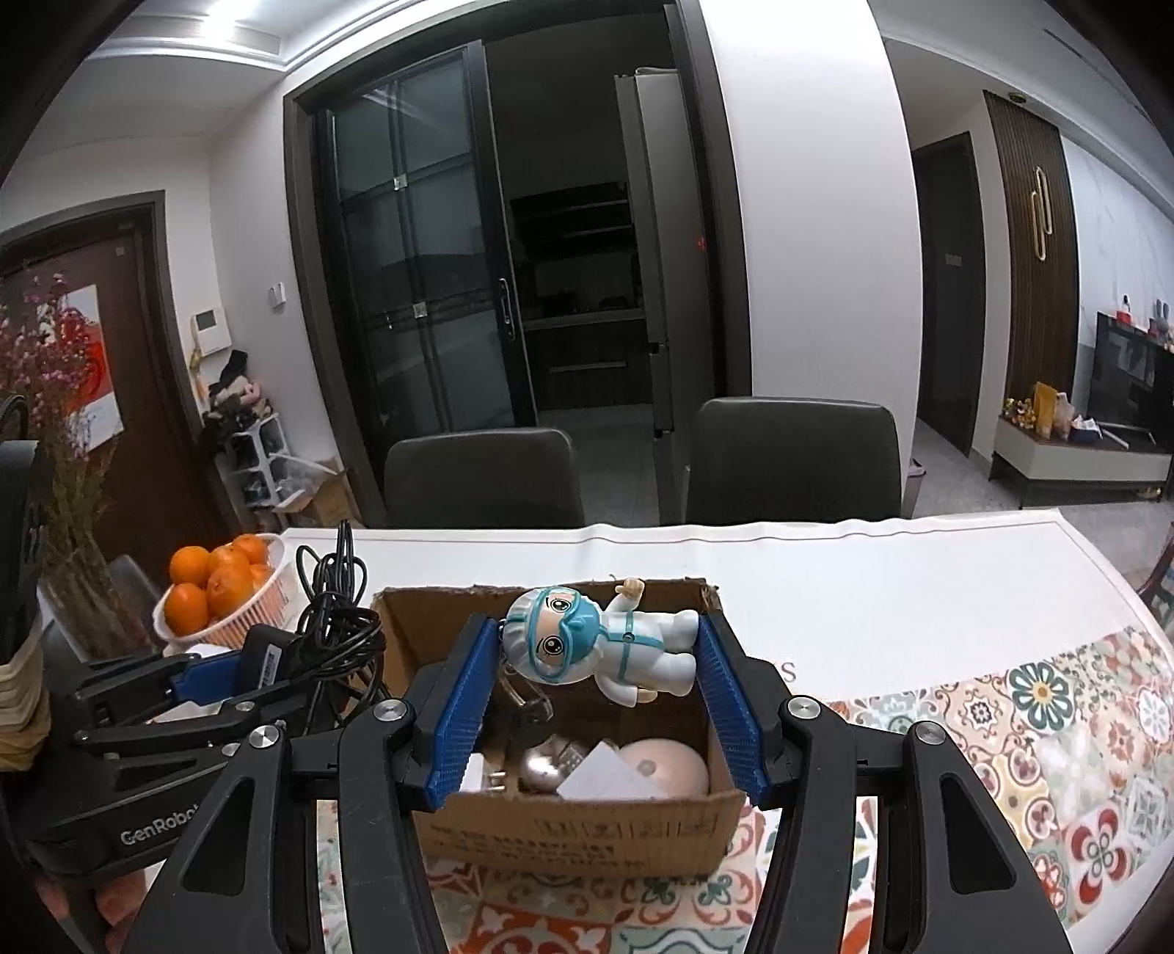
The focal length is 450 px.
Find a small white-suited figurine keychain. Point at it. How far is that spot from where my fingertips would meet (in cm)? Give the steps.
Where the fingertips would meet: at (597, 630), depth ≈ 12.9 cm
Small white-suited figurine keychain: at (556, 634), depth ≈ 10.6 cm
Forward = object depth - fingertip depth = 10.6 - 12.9 = -2.3 cm
Right of the fingertips ≈ -1.0 cm
Down from the fingertips ≈ -0.5 cm
Total distance = √(forward² + right² + down²) = √((-2.3)² + (-1.0)² + (-0.5)²) = 2.6 cm
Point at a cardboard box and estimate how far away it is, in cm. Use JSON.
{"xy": [511, 829], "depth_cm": 17.7}
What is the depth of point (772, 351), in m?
1.22
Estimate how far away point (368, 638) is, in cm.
14.5
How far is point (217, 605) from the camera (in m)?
0.40
